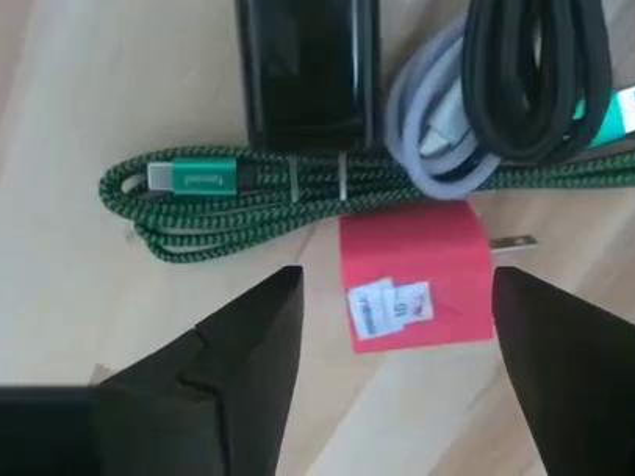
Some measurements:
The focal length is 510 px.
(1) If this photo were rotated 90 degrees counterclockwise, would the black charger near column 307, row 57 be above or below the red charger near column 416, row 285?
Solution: below
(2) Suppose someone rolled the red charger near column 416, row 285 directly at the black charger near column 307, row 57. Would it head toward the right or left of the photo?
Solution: left
